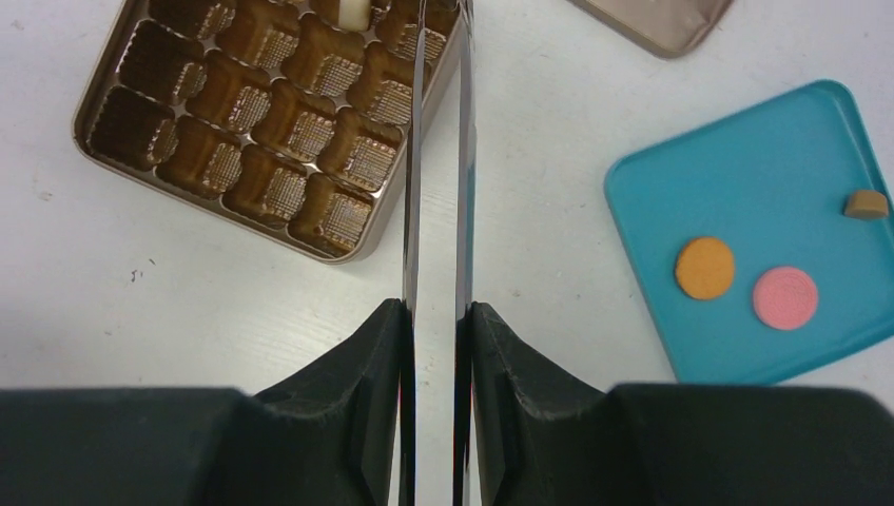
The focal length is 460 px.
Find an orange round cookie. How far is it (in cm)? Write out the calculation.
Pixel: (705, 266)
Opposite edges: (704, 237), (704, 299)
Apparent size = 299 - 237 = 62 px
Physical size ≈ 4.3 cm
Depth = focal length · physical size / apparent size = 460 · 4.3 / 62 = 31.9 cm
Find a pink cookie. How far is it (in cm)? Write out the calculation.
Pixel: (786, 294)
Opposite edges: (753, 298), (817, 298)
Apparent size = 817 - 753 = 64 px
Physical size ≈ 4.6 cm
Depth = focal length · physical size / apparent size = 460 · 4.6 / 64 = 33.1 cm
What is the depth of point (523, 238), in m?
0.32
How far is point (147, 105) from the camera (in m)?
0.29
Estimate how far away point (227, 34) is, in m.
0.30
